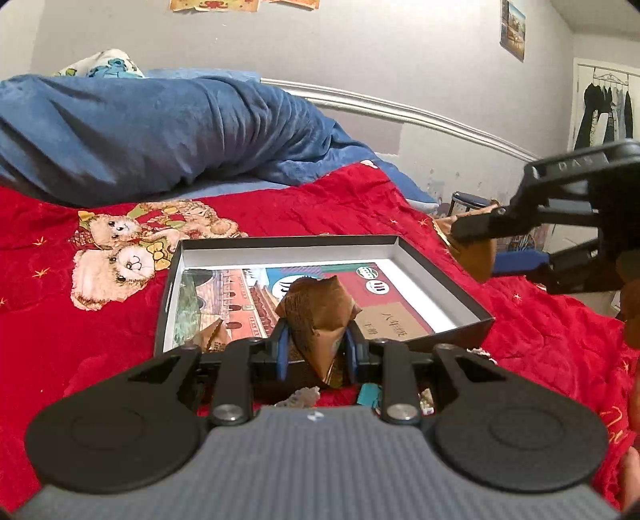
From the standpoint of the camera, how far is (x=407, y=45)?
117.2cm

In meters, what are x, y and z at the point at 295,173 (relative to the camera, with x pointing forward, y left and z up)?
(0.833, 0.061, 0.235)

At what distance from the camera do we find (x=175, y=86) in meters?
0.529

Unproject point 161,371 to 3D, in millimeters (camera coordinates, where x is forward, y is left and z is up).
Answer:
(79, 49, -36)

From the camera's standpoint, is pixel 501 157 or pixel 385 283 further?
pixel 501 157

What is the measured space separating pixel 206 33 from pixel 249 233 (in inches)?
39.68

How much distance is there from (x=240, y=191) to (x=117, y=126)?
351 millimetres

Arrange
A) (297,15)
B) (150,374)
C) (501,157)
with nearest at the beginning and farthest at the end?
(150,374)
(297,15)
(501,157)

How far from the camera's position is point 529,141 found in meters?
1.717

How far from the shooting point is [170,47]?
0.871 m

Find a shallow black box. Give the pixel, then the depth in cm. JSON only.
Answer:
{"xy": [444, 276], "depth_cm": 35.0}

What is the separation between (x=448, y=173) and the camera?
157.0 cm

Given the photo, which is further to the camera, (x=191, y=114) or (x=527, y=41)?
(x=527, y=41)

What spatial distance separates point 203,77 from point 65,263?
0.550 meters

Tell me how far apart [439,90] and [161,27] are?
54.56 inches

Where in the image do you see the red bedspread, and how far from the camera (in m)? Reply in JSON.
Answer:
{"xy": [320, 204], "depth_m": 0.671}

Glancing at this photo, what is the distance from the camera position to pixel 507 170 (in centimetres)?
173.8

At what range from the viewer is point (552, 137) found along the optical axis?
1.818m

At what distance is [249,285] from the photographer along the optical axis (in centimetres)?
34.0
